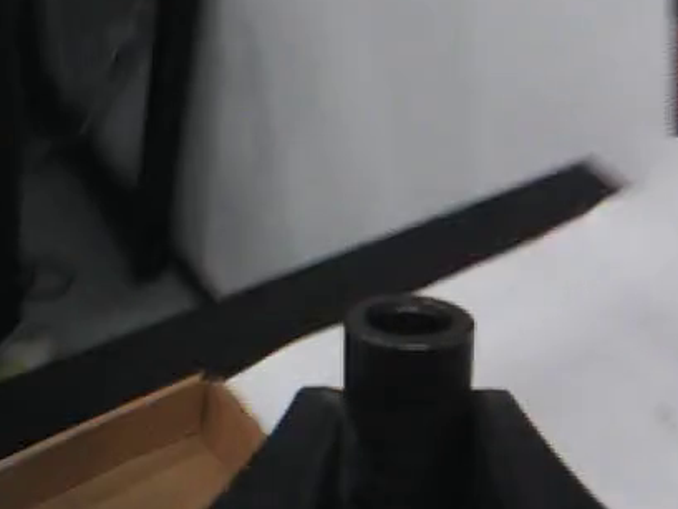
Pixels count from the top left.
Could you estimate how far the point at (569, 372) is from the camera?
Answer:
~0.674 m.
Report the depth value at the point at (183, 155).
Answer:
~1.404 m.
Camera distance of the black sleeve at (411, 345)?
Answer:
~0.101 m.
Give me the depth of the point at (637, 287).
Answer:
~0.792 m.
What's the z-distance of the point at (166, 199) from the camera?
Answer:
~1.494 m.
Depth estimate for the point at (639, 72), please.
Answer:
~0.710 m.
